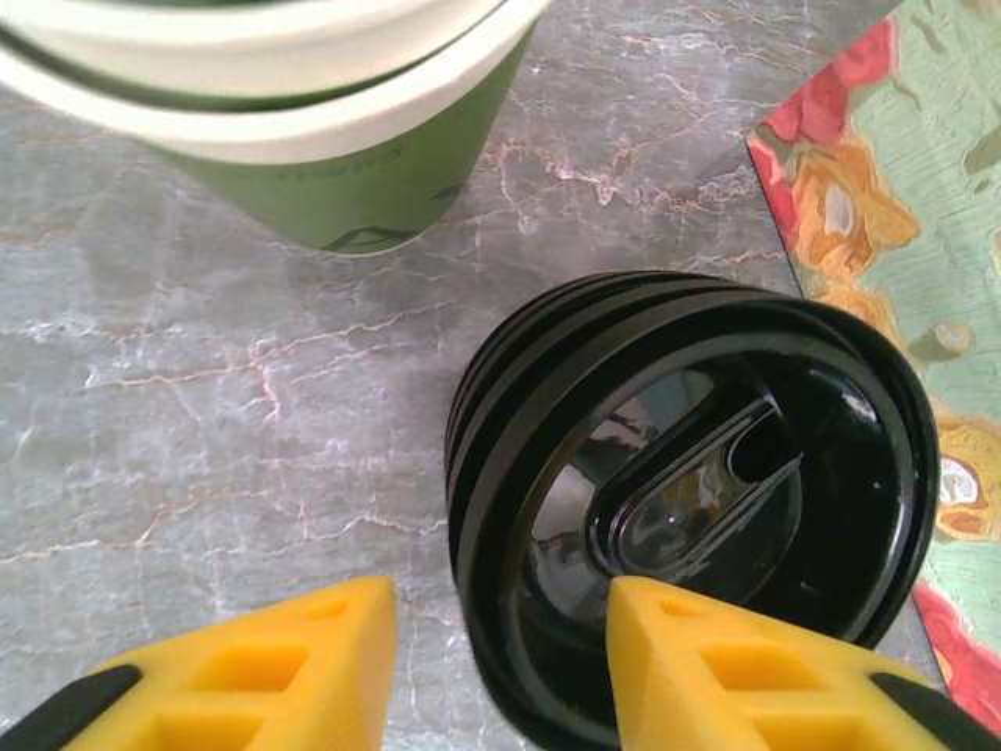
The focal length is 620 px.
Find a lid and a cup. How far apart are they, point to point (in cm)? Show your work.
Lid: pixel (721, 438), depth: about 12.2 cm
Cup: pixel (352, 172), depth: about 8.9 cm
Gap across the image: about 7.8 cm
Depth gap = 12.2 - 8.9 = 3.3 cm
Total distance = sqrt(gap across the image^2 + depth gap^2) = sqrt(7.8^2 + 3.3^2) = 8.5 cm
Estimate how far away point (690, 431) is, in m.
0.121
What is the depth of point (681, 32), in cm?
18.4
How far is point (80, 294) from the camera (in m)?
0.163
